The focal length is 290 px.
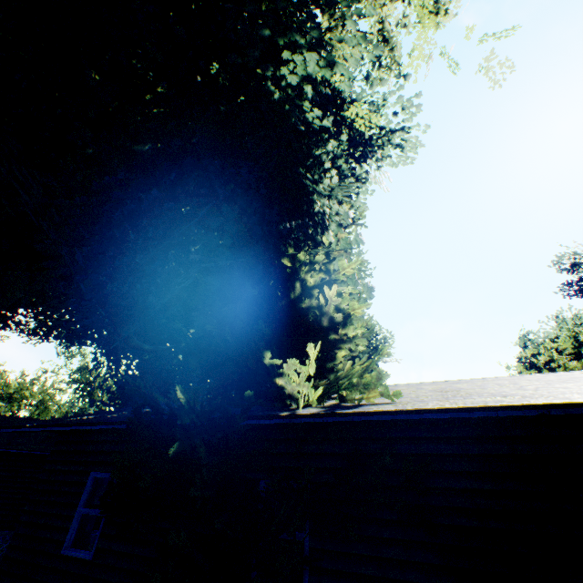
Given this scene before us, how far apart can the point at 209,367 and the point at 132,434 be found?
230 centimetres

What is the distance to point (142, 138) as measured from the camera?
7.30 m

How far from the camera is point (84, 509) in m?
7.05

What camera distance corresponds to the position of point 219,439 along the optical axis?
5.38m

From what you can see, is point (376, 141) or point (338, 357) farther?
point (376, 141)

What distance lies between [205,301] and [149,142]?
4.29m

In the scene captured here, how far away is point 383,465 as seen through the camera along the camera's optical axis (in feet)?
16.3

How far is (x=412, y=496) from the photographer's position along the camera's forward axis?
4.72 m

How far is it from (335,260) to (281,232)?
71.8 inches

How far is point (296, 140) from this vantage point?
7.62 meters

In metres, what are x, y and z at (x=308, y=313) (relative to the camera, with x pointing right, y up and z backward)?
(0.42, -0.56, -7.26)

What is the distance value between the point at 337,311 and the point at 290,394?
2.92m

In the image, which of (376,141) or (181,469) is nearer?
(181,469)

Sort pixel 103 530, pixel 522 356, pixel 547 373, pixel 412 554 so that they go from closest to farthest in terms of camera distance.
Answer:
pixel 412 554
pixel 103 530
pixel 547 373
pixel 522 356

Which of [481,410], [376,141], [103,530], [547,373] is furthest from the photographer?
[376,141]

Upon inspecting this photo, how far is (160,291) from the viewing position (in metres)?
7.57

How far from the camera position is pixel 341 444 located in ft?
18.2

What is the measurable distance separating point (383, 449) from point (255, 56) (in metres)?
7.50

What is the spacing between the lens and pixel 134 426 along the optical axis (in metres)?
5.63

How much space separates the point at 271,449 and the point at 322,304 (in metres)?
3.30

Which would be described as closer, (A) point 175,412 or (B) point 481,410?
(B) point 481,410

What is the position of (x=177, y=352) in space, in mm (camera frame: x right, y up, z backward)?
(-4182, -2249, -10664)

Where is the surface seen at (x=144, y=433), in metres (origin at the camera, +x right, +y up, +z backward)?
(-2.70, -2.60, -5.35)
